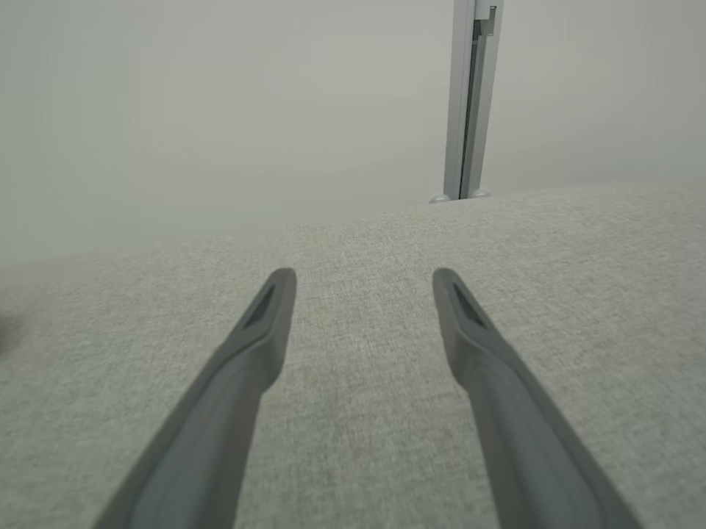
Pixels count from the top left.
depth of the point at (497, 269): 18.0 cm.
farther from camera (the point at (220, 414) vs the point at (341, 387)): The point at (341, 387).
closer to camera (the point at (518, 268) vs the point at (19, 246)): The point at (518, 268).
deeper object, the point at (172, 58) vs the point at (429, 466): The point at (172, 58).
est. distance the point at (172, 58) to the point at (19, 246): 37.1 cm.
